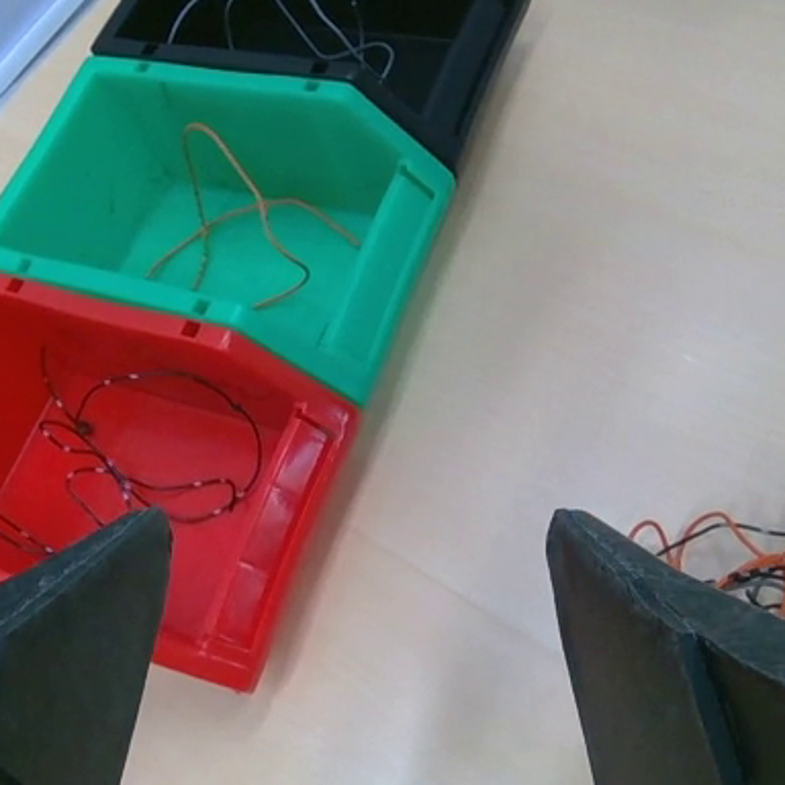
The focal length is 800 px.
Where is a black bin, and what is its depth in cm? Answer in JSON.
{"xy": [434, 5], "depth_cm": 42.1}
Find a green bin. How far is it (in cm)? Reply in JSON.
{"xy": [99, 205], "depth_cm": 39.4}
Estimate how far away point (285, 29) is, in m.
0.47
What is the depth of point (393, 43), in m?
0.45
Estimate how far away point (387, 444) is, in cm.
35.1
